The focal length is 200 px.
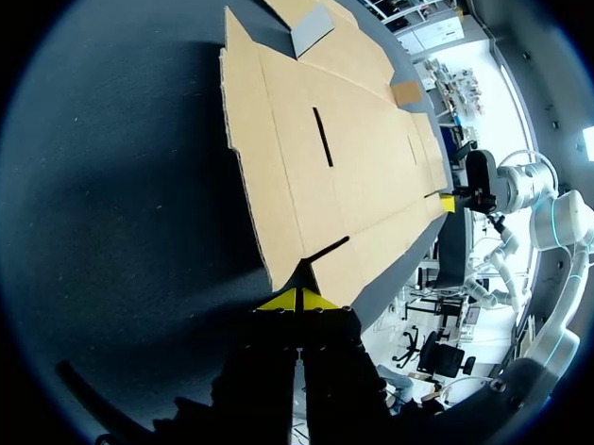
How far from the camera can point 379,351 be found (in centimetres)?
167.4

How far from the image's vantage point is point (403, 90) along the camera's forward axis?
211 mm

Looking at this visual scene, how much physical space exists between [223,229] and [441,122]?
4.520 metres

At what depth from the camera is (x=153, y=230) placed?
0.063 m

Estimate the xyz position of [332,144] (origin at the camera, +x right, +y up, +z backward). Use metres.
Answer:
(0.024, 0.052, -0.124)

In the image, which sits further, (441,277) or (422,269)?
(422,269)

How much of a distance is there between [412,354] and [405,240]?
2.875 m

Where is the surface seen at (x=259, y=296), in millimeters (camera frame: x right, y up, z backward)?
(-18, -36, -91)

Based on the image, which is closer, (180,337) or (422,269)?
(180,337)

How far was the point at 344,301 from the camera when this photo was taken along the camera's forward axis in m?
0.115

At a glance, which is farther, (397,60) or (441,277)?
(441,277)

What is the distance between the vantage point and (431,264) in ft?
3.888

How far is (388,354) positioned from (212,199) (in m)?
2.644

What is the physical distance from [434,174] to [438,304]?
2.113 meters

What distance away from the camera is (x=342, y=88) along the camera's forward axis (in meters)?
0.141

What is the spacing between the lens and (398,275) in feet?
0.608

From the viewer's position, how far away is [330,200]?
0.116 m

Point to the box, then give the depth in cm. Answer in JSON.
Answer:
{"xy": [326, 156], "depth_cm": 11.8}
